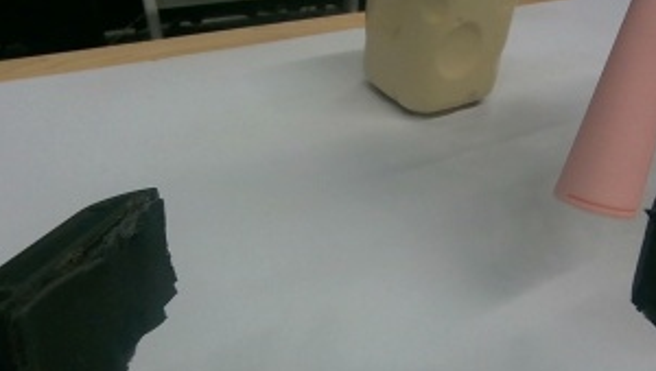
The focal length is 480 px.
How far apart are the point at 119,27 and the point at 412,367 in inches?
72.51

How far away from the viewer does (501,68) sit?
0.412 meters

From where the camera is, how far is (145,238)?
0.082m

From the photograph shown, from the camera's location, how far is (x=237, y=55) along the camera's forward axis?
42.0 cm

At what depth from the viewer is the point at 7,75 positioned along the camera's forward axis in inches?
16.70

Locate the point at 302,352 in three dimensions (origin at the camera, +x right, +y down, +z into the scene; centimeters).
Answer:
(-1.0, 6.7, 19.0)

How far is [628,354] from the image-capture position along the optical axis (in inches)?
7.43

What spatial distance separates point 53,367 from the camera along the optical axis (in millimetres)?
62

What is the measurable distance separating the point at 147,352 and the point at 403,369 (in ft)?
0.333

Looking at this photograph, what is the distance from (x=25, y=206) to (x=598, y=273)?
29.6 centimetres

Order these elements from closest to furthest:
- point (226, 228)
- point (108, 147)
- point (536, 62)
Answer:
point (226, 228) → point (108, 147) → point (536, 62)

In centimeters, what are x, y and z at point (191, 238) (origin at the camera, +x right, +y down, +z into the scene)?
(-6.8, 2.7, 24.1)

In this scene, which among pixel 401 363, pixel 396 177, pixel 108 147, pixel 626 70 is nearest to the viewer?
pixel 626 70

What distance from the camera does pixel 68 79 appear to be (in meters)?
0.376

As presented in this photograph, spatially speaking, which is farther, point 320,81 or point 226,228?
point 320,81

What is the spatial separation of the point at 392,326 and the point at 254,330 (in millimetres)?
58

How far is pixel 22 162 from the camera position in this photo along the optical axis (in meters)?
0.290

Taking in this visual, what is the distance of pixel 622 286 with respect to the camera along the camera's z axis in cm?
21.7

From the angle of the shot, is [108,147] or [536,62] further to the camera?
[536,62]

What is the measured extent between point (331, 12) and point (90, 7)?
2.873ft

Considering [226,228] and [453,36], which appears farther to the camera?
[453,36]

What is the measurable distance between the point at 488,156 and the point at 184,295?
7.99 inches

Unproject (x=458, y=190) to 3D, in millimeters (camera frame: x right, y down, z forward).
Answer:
(76, 3, 275)
